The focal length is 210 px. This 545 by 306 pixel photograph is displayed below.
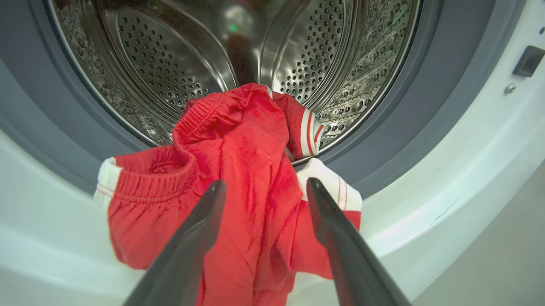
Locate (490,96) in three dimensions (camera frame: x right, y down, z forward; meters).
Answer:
(0.156, -0.035, 0.137)

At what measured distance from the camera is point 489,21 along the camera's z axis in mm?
114

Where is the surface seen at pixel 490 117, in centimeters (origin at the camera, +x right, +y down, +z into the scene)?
(16.7, -2.2, 14.6)

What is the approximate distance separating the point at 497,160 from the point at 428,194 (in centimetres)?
6.2

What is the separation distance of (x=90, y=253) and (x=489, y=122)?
12.16 inches

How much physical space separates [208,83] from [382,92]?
1.190ft

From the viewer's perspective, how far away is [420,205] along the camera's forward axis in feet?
0.603

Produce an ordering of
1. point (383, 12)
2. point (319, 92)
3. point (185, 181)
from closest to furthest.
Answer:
point (185, 181) → point (383, 12) → point (319, 92)

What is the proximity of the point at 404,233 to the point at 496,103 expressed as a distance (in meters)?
0.132

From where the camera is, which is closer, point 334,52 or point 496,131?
point 496,131

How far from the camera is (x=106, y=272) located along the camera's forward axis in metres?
0.153

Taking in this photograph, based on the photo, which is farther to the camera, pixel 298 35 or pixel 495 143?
pixel 298 35

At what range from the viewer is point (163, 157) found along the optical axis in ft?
0.481

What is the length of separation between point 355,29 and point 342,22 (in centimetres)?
3.1

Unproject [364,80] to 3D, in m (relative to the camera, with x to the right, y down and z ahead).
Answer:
(0.190, -0.131, 0.410)

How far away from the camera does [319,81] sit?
19.71 inches

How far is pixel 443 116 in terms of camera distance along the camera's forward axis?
0.476 ft

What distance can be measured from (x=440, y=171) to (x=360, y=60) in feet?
1.093

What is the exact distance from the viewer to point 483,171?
16.9 cm

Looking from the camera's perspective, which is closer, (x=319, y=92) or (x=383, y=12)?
(x=383, y=12)

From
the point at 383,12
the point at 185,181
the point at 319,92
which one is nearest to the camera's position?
the point at 185,181

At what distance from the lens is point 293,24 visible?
427 mm

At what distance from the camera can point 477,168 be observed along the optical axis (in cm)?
16.9
